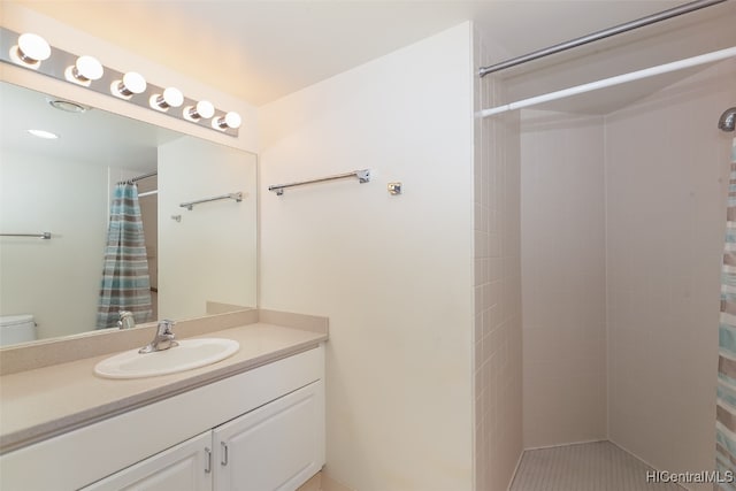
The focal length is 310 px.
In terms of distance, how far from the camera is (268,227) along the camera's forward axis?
1.96 metres

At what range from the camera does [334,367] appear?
1.67m

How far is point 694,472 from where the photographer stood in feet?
5.42

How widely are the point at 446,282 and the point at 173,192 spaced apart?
153 cm

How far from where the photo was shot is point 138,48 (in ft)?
4.76

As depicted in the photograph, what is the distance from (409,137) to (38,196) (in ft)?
5.17

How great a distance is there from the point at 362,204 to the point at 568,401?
6.59 feet

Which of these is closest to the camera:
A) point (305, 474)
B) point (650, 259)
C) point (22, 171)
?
point (22, 171)

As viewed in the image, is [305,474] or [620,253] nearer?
[305,474]

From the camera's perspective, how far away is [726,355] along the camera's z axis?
123cm

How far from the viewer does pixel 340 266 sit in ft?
5.34

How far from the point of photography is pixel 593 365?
218 cm

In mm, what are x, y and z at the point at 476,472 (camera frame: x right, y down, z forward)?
(444, 927, 1272)

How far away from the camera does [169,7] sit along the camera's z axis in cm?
122

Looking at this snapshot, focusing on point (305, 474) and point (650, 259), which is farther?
point (650, 259)

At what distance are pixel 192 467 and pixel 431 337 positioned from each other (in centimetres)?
103

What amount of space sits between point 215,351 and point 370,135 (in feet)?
4.32

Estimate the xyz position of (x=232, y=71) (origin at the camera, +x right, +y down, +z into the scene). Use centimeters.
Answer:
(-72, -92, 166)

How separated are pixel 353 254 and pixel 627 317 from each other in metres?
1.92

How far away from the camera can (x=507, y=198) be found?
178 cm

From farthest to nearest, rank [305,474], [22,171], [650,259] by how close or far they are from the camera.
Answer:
[650,259] → [305,474] → [22,171]

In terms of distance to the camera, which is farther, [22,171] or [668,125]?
[668,125]

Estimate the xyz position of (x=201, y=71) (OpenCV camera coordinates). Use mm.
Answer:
(-884, -924, 1655)
